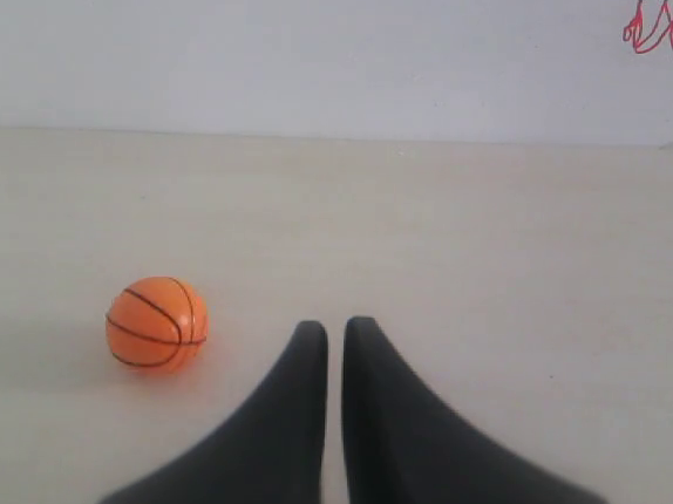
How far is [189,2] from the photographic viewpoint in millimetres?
610

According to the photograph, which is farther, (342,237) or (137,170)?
(137,170)

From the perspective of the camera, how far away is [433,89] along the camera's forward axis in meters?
0.650

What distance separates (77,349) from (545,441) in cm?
30.4

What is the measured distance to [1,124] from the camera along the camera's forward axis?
0.718m

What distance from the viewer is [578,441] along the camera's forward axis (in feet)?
1.121

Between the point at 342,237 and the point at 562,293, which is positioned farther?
the point at 342,237

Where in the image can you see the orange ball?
(158, 322)

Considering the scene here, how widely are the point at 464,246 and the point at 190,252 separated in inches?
9.29

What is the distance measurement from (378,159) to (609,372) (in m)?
0.346

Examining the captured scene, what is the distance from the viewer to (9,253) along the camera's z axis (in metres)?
0.488

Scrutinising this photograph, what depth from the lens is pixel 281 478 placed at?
0.063 m

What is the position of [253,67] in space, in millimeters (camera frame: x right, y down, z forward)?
(-93, -209, 647)

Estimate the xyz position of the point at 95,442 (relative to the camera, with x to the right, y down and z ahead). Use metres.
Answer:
(-0.137, 0.108, 0.335)

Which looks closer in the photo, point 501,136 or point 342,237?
point 342,237

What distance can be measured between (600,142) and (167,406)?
1.860 ft

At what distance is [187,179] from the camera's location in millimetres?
603

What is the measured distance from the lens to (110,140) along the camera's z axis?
2.257ft
